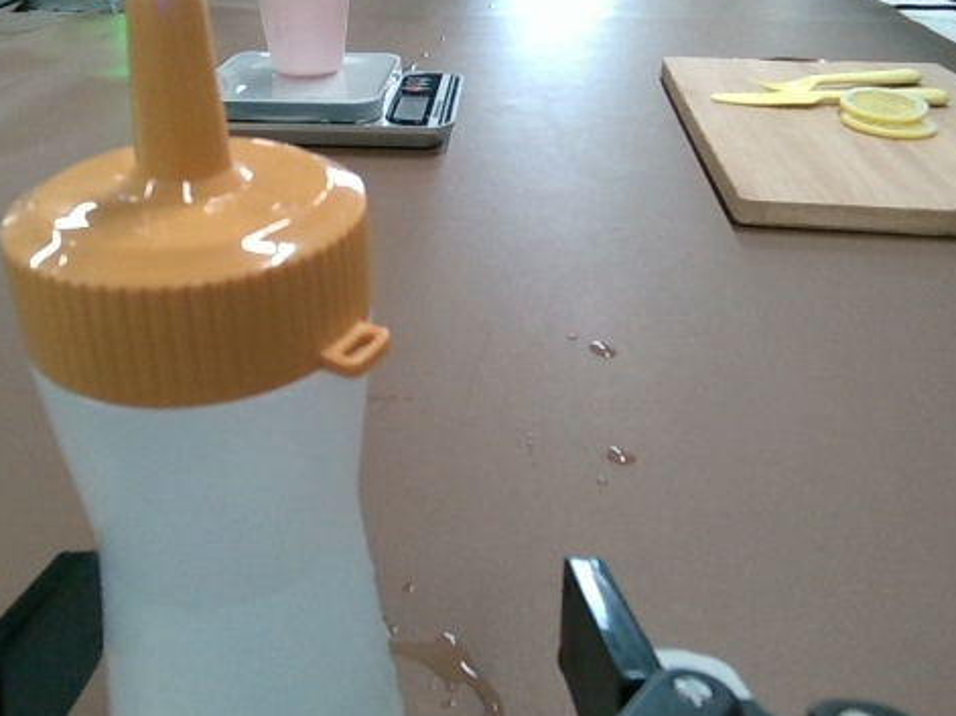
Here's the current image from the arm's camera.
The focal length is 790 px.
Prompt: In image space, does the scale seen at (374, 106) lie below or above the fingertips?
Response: above

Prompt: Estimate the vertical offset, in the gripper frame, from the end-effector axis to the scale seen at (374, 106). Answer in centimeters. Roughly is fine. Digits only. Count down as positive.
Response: -14

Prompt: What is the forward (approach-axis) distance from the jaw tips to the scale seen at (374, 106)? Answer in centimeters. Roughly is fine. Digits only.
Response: 42

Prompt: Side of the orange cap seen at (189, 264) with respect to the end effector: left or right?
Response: left

